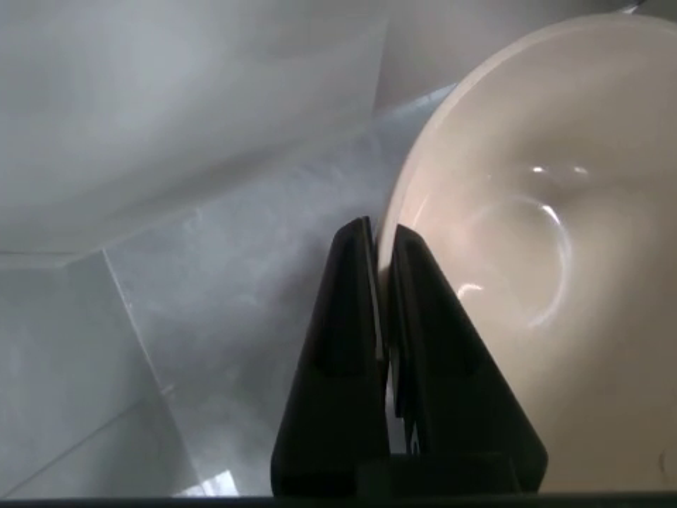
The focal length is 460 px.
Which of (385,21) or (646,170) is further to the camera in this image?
(385,21)

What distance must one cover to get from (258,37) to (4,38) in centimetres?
12.4

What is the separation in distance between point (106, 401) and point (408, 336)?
600mm

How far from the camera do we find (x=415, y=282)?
0.298 ft

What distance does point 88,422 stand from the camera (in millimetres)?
524

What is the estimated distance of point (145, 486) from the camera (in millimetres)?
581

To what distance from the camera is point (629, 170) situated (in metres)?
0.152

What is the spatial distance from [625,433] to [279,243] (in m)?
0.588

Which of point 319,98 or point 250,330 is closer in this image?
point 319,98

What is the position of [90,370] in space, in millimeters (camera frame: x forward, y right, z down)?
(567, -307, 144)

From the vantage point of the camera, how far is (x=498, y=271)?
0.528 feet

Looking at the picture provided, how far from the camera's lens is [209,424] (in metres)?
0.719

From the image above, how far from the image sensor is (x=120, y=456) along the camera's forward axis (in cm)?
55.5

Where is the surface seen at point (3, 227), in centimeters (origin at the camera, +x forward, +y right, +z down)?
(37.3, -27.2, -2.1)

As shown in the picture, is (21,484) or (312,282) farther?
(312,282)

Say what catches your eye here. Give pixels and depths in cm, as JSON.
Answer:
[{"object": "bowl", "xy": [601, 282], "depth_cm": 16.4}]

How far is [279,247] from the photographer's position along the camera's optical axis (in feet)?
2.301

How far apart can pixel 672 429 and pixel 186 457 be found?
0.714 m
